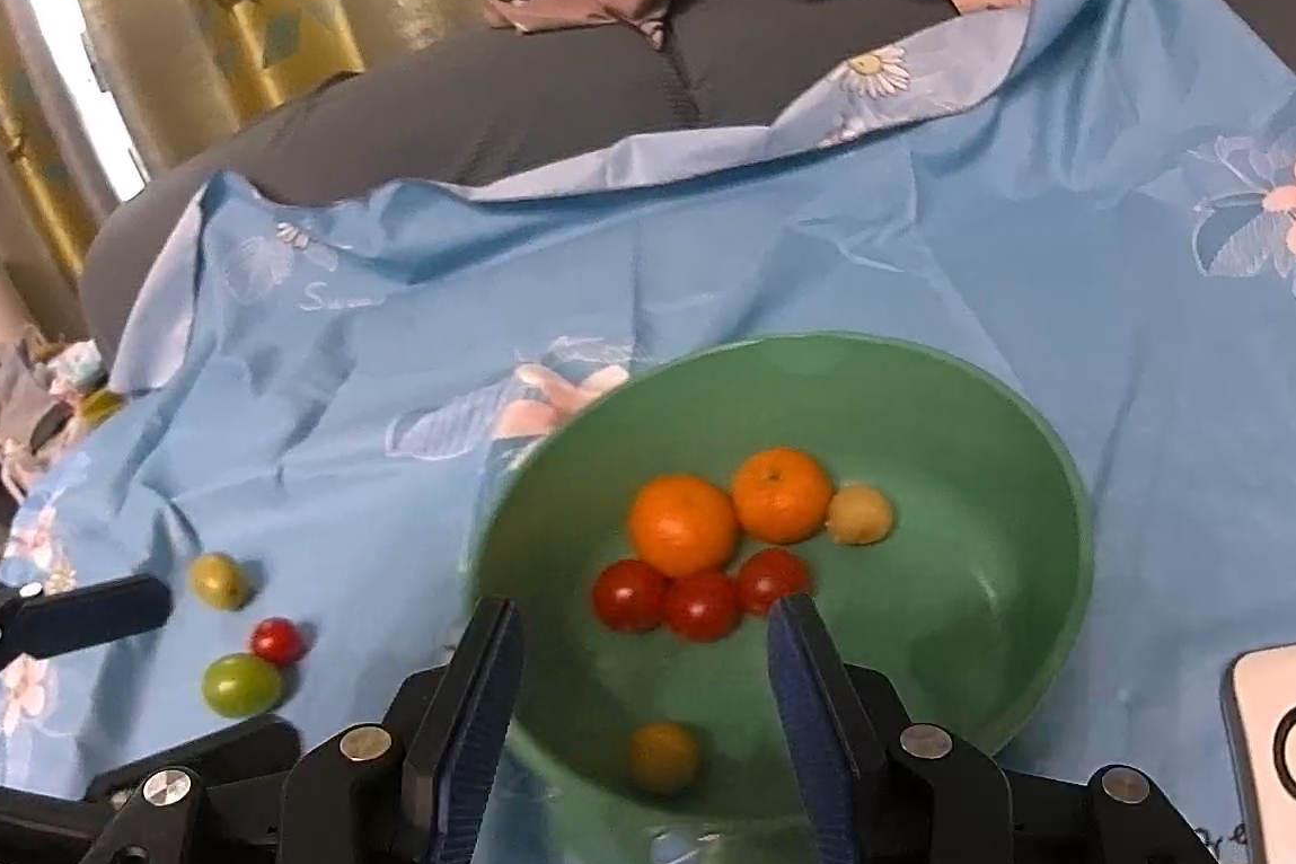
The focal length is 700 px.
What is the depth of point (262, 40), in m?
0.840
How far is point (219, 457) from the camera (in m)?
0.447
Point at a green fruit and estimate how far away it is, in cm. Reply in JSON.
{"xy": [244, 684], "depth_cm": 28.6}
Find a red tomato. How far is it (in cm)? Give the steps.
Location: (626, 597)
Edge pixels: (620, 631), (636, 560)
Size in the image = sqrt((636 - 620)^2 + (631 - 560)^2) = 73 px
Real size: about 3.0 cm
Depth = focal length * real size / size in the image = 700 * 3.0 / 73 = 28.8 cm
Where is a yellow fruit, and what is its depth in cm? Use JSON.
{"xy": [663, 755], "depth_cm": 22.1}
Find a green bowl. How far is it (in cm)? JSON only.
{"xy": [970, 607], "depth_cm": 24.0}
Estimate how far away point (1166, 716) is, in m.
0.188
